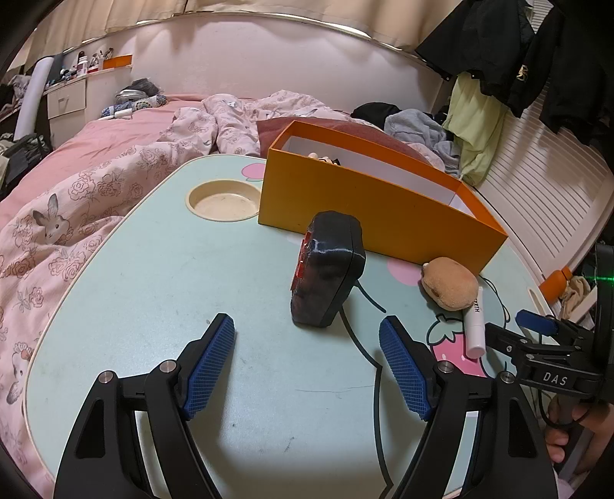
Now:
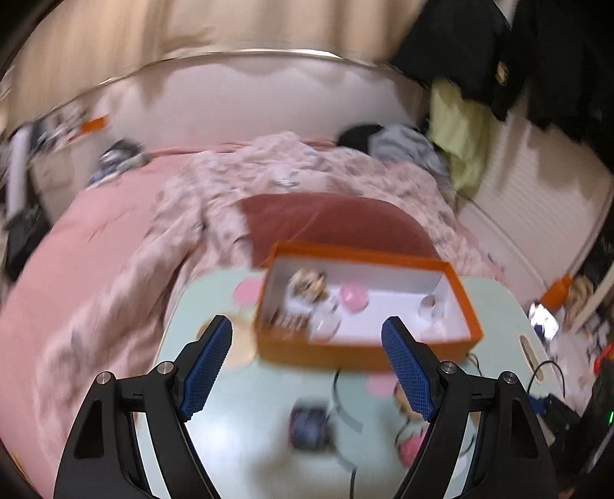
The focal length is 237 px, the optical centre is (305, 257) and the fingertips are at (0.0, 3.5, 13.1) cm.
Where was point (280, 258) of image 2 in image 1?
[295, 138]
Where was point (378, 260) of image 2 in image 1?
[394, 159]
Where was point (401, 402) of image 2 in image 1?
[431, 289]
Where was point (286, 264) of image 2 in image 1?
[301, 146]
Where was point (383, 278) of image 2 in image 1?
[397, 182]
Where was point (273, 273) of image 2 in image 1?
[288, 148]
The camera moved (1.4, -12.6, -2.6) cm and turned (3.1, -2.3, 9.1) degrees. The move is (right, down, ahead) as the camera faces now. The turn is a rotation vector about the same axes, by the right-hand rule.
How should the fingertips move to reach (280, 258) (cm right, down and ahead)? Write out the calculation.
Same point in image 1: (295, 138)
Lens distortion: too large to triangulate
Depth ≈ 29.3 cm
Right of the camera = (x - centre x) · depth / focal length = (280 - 305) · 29.3 / 237 = -3.1 cm
Down from the camera = (y - centre y) · depth / focal length = (258 - 257) · 29.3 / 237 = 0.1 cm
Offset = (right, down, depth) - fingertips = (-3.1, 0.1, 29.3) - (0.0, 3.5, 13.1) = (-3.1, -3.4, 16.2) cm
Between the fingers? no
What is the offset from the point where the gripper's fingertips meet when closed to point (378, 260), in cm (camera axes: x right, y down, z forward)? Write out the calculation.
Same point in image 1: (394, 159)
Lens distortion: too large to triangulate
Depth ≈ 28.9 cm
Right of the camera ≈ 9.2 cm
Down from the camera ≈ 0.4 cm
Offset = (right, down, depth) - fingertips = (9.2, 0.4, 28.9) - (0.0, 3.5, 13.1) = (9.2, -3.1, 15.8) cm
Between the fingers? no
